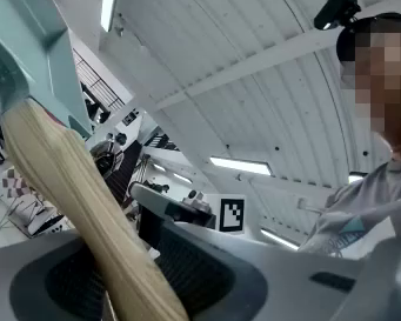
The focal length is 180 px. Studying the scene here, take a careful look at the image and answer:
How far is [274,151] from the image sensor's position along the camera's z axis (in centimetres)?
281.2

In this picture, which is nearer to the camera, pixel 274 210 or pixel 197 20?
pixel 197 20

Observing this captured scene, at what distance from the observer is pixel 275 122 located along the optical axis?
92.77 inches

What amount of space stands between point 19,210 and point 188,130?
350.8 cm

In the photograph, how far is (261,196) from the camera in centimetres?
429.1

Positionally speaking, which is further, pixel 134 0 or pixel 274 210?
pixel 274 210

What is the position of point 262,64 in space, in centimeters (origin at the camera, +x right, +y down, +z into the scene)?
(63.3, -87.1, 160.2)

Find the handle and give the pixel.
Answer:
(98,228)

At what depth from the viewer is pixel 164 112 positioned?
4129 mm

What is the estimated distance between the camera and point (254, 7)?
131.1cm

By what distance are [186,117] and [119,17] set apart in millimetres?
2306

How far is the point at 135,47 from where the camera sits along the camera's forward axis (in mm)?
2628

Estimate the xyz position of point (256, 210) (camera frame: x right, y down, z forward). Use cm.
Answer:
(155.5, 138.3, 513.4)

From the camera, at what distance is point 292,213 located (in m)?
3.941

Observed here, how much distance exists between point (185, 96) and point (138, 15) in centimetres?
150.3

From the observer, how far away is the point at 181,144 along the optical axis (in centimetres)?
455.4

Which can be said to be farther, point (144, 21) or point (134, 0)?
point (144, 21)

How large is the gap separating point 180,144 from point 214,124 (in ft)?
4.956
